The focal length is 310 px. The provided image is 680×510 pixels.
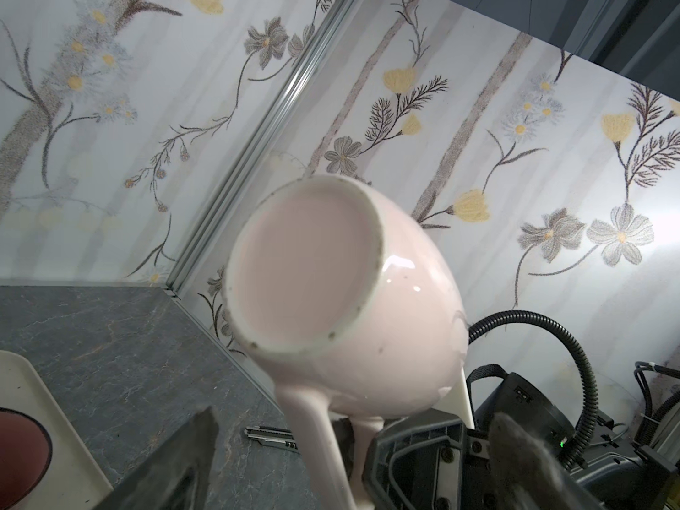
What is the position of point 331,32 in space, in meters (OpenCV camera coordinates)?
(-0.020, -0.539, 0.786)

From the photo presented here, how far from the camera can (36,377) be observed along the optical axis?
0.401 meters

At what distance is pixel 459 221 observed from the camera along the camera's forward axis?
670mm

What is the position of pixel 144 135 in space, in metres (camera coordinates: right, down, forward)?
(-0.379, -0.218, 0.610)

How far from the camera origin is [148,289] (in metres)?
0.732

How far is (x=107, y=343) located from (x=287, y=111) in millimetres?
619

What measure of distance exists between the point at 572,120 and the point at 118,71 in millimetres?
862

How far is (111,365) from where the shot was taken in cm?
50.0

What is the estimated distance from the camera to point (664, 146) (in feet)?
1.864

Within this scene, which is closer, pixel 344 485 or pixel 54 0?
pixel 344 485

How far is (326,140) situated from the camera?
781mm

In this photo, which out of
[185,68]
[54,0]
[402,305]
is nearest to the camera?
[402,305]

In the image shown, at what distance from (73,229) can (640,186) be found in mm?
1095

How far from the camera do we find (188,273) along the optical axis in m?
0.853

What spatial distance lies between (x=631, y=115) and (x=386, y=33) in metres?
0.564

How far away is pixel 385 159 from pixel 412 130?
0.088m

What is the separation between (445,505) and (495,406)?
113 millimetres

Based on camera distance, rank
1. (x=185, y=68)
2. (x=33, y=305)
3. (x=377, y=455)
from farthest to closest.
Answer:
(x=185, y=68) → (x=33, y=305) → (x=377, y=455)

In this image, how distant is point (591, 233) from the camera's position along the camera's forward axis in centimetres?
59.4

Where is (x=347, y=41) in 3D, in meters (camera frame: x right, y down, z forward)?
(0.021, -0.519, 0.789)

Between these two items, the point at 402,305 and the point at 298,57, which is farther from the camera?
the point at 298,57

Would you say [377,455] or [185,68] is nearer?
[377,455]

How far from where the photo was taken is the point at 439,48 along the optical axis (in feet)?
2.342
